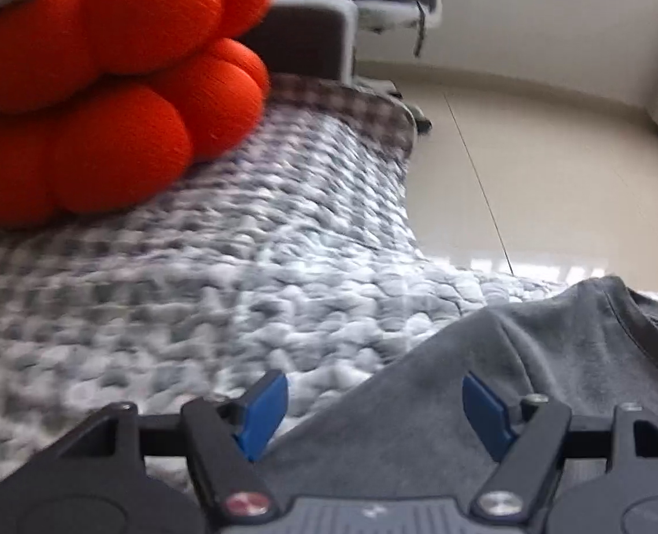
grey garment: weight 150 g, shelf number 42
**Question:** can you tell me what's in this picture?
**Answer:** a gripper with blue pads is over a dark grey garment lying on a grey and white quilted cover, with a puffy orange-red cushion-like thing at the upper left and a shiny tiled floor beyond.

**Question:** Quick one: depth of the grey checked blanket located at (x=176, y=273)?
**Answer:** The grey checked blanket located at (x=176, y=273) appears at a camera distance of 10.8 in.

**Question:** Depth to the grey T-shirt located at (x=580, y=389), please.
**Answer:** The distance from the camera to the grey T-shirt located at (x=580, y=389) is 7.6 in.

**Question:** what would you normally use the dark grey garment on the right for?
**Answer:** it's normally worn as clothing on the upper body.

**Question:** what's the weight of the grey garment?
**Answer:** 150 g

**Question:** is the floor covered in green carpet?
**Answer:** no, the floor is pale, shiny tile.

